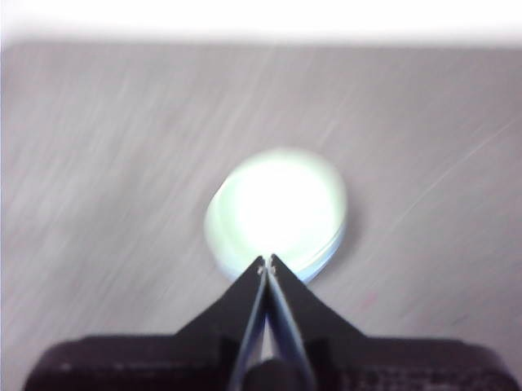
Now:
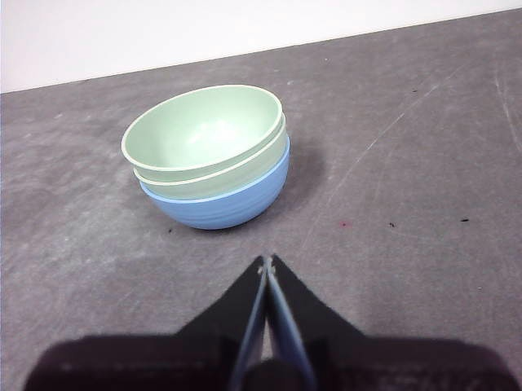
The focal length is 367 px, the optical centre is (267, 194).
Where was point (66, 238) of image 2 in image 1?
[153, 252]
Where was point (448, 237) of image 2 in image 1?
[448, 328]
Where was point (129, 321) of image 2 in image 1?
hidden
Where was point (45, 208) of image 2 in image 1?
[130, 213]
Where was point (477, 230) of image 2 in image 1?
[471, 327]
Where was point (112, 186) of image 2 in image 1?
[184, 199]
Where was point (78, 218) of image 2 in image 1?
[160, 232]
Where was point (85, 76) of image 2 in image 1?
[141, 31]
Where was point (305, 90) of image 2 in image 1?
[358, 115]
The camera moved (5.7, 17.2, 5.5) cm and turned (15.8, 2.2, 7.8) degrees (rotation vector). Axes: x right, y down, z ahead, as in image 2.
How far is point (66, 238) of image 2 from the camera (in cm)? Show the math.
In image 1: (153, 252)
Lens distortion: small
Corrected for the turn = (153, 252) rotated by (-15.8, -2.2, -7.8) degrees = (143, 383)
Disparity in y = 383 - 238 = 145 px
Pixels from centre = 383 - 194 = 189 px
Depth = (focal length × move down - pixels from centre × move ahead) / disparity = (367 × 17.2 - 189 × 5.5) / 145 = (6312.4 - 1039.5) / 145 = 5272.9 / 145 = 36.4 cm
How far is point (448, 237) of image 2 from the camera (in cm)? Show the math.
In image 1: (448, 328)
Lens distortion: small
Corrected for the turn = (448, 328) rotated by (-15.8, -2.2, -7.8) degrees = (481, 424)
Disparity in y = 424 - 237 = 187 px
Pixels from centre = 424 - 194 = 230 px
Depth = (focal length × move down - pixels from centre × move ahead) / disparity = (367 × 17.2 - 230 × 5.5) / 187 = (6312.4 - 1265) / 187 = 5047.4 / 187 = 27.0 cm
